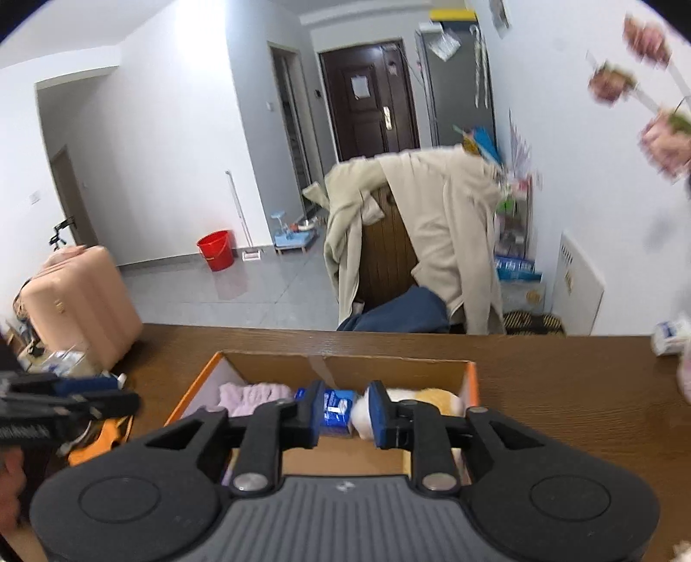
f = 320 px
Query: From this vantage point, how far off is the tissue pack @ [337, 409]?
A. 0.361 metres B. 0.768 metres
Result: A. 0.361 metres
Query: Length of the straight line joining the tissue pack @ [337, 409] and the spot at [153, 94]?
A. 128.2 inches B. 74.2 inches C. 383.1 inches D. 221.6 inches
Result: A. 128.2 inches
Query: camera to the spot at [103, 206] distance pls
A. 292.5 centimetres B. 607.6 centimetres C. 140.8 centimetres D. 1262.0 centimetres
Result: A. 292.5 centimetres
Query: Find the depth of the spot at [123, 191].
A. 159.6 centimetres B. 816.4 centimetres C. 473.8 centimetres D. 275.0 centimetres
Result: D. 275.0 centimetres
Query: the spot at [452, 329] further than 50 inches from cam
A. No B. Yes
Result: A. No
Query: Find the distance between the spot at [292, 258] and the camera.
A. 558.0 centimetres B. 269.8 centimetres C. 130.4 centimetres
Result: B. 269.8 centimetres
